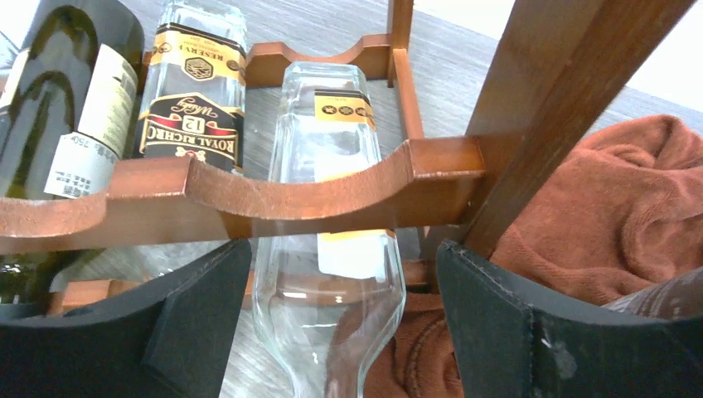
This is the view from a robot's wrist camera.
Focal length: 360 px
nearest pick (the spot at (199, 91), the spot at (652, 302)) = spot at (652, 302)
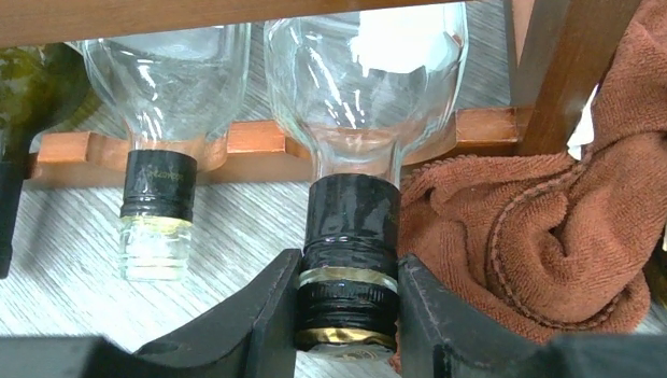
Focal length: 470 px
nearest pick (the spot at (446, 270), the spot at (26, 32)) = spot at (26, 32)
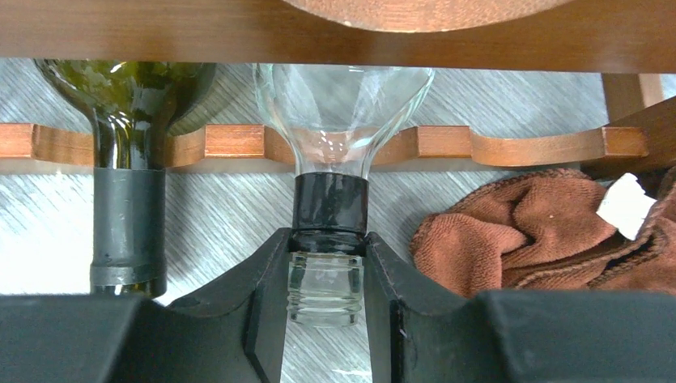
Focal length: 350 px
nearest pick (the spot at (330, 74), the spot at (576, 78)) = spot at (330, 74)
